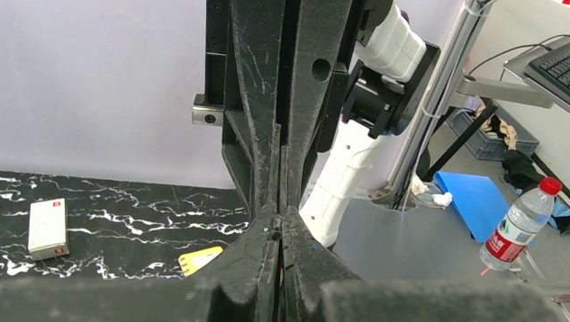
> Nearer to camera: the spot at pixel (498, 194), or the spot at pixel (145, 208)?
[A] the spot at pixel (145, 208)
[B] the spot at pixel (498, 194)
[A]
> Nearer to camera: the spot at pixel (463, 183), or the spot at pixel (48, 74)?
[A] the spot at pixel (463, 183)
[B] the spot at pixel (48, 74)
[B]
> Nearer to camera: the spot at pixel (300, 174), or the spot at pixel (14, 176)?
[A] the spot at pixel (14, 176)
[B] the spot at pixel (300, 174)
[B]
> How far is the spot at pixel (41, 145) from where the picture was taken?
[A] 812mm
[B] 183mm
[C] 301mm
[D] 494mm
[A]
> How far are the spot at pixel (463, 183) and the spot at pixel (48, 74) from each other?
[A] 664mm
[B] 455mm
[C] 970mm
[C]
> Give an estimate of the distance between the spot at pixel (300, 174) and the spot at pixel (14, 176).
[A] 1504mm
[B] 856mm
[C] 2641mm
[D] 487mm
[B]
